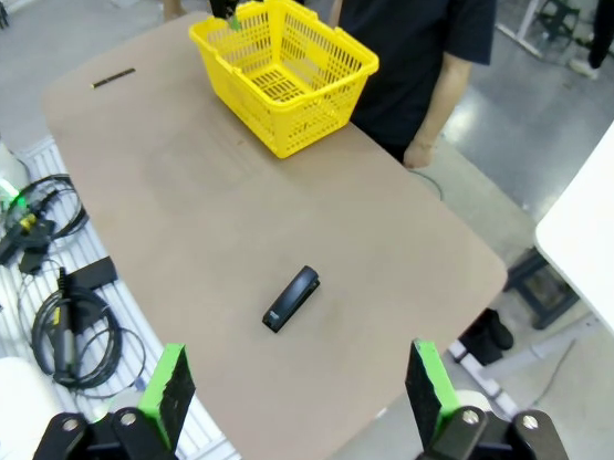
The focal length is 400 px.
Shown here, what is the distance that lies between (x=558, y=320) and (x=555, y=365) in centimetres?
22.2

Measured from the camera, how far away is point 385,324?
666 millimetres

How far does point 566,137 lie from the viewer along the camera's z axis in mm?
2309

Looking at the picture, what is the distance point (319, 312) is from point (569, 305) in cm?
136.9

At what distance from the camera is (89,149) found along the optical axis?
2.723 feet

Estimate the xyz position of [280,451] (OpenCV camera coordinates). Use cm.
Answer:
(-3.9, 34.1, 55.3)

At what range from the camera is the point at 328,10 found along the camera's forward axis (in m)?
2.77

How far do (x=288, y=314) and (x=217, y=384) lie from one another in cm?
16.2

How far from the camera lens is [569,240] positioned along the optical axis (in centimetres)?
79.1

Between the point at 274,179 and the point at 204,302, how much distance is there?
0.942 feet

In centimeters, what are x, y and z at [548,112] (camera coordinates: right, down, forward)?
(171.8, -83.1, 241.4)

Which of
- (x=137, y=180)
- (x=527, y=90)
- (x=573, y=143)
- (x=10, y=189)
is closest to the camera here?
(x=137, y=180)

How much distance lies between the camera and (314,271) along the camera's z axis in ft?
2.13

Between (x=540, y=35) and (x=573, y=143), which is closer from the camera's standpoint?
(x=573, y=143)

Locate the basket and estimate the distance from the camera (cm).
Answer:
(312,121), 76.2 cm

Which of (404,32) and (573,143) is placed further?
(573,143)

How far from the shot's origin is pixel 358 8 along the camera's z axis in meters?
0.87

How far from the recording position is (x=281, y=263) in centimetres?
71.4
